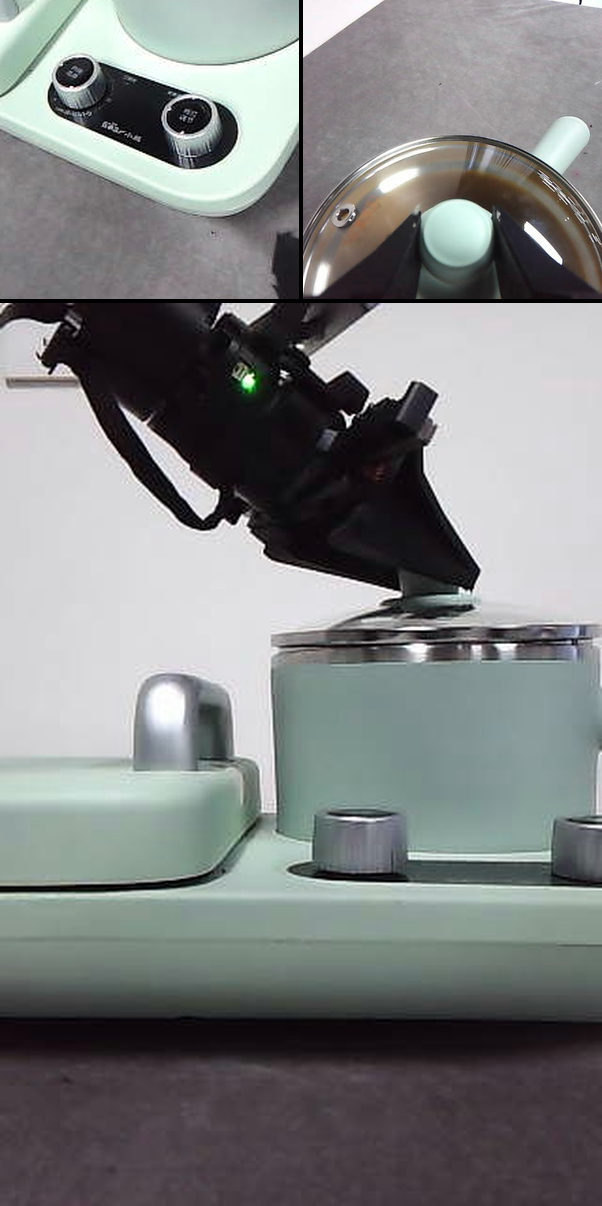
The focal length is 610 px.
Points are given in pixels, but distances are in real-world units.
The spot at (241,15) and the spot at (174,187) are 10.9 cm apart.
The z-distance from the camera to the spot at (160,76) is 41.5 cm.
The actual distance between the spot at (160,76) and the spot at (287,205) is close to 11.4 cm.
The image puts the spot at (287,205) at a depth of 41.2 cm.
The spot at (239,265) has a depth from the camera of 39.5 cm.
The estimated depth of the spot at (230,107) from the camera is 39.2 cm.
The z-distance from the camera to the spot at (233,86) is 40.0 cm.
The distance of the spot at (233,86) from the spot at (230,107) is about 1.6 cm.
